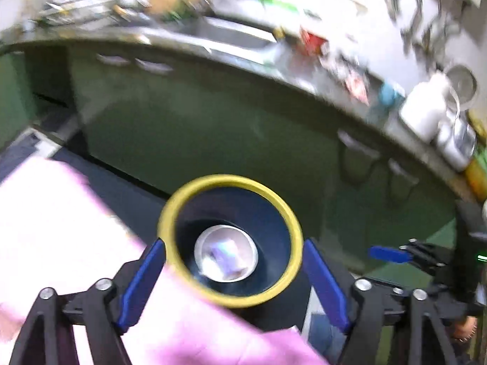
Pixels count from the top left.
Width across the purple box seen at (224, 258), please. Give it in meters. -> 0.050 meters.
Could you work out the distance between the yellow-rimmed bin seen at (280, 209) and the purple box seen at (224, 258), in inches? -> 6.3 inches.
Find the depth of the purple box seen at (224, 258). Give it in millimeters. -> 443 millimeters.
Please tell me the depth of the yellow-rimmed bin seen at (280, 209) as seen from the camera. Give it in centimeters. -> 40.0 centimeters.
